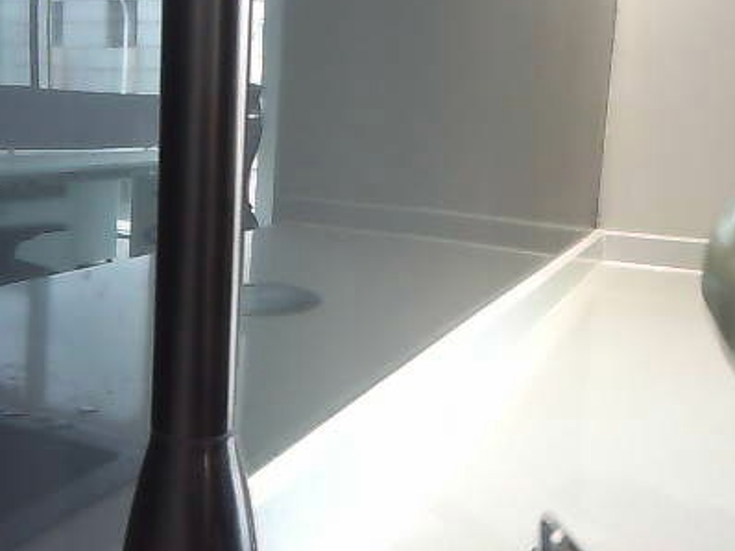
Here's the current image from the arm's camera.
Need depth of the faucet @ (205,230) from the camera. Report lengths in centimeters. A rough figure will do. approximately 22 centimeters
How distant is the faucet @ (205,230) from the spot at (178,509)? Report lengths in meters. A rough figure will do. approximately 0.08 meters
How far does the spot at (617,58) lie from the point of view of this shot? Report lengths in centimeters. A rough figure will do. approximately 135 centimeters
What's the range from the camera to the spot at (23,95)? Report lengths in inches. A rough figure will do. approximately 10 inches
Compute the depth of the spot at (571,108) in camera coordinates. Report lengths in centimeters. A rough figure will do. approximately 110 centimeters
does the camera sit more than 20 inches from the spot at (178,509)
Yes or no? no
